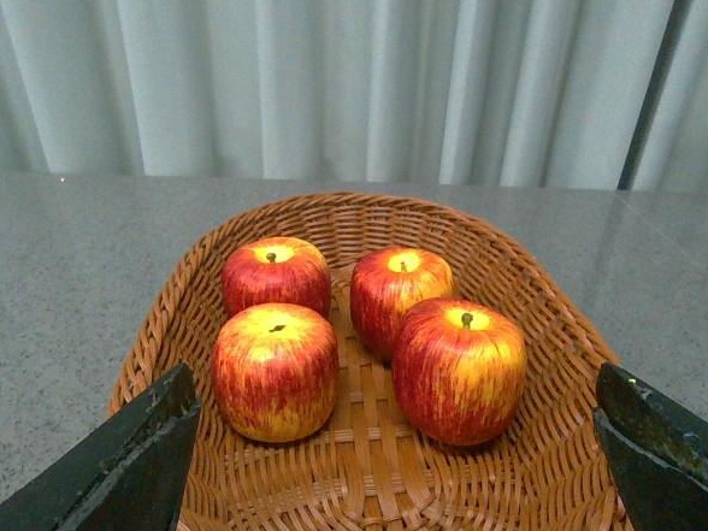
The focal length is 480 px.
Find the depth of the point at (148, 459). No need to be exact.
I'd say 8 centimetres.
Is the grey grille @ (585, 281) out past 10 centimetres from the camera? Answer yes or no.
I don't see any grey grille in this image.
